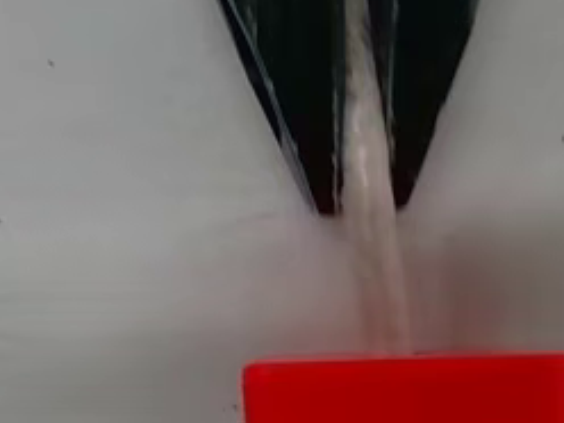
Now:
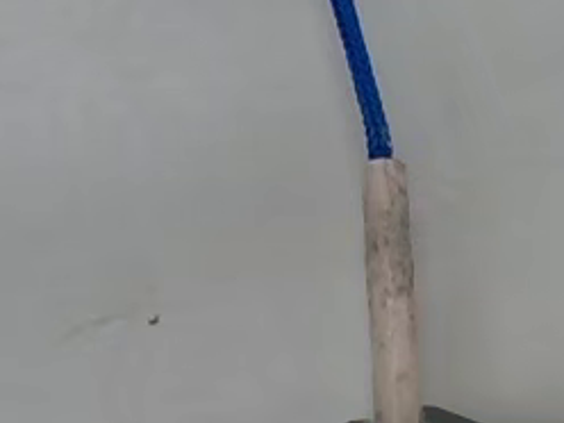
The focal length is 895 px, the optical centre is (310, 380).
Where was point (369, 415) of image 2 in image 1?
moved
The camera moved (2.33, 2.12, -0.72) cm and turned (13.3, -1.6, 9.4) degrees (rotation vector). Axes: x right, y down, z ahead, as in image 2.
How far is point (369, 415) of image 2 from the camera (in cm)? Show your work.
Match in image 1: it moved, so can't triangulate
Depth ~ 10.0 cm
